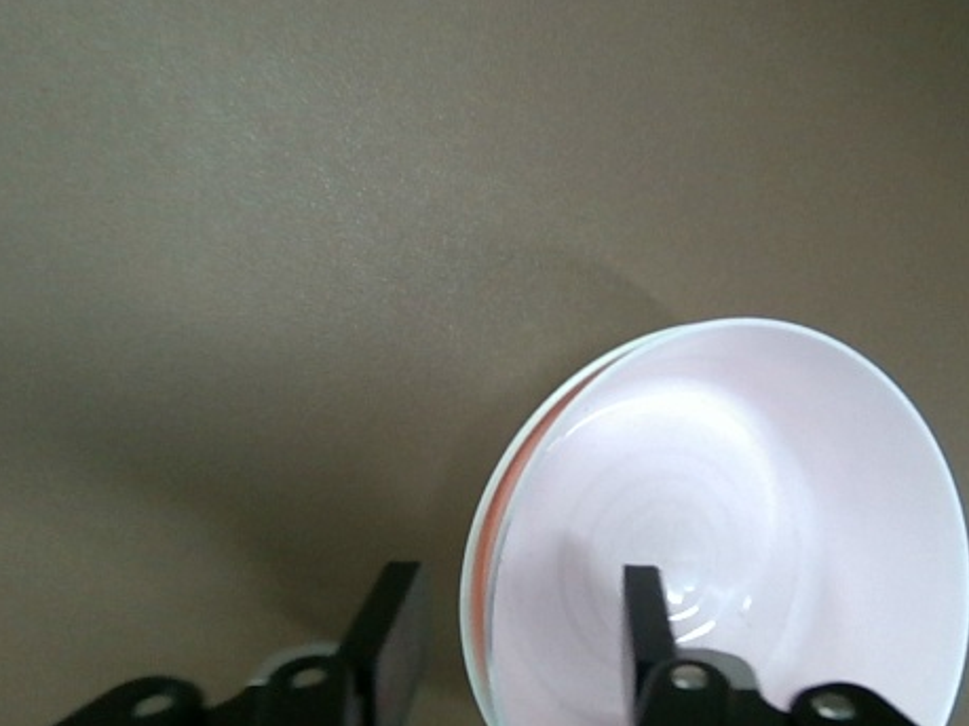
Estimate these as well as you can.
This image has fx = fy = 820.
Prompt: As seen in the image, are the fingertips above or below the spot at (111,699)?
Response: The fingertips appear above the spot at (111,699) in the image.

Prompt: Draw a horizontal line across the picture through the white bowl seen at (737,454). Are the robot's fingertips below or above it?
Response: In the picture, the robot's fingertips are below the white bowl seen at (737,454).

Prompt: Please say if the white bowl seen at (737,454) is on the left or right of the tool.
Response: With respect to the fingers, the white bowl seen at (737,454) is located on the right.

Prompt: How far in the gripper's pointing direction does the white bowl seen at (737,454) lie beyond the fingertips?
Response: Projected onto the approach axis, the distance from the fingertips to the white bowl seen at (737,454) comes to 5.6 cm.

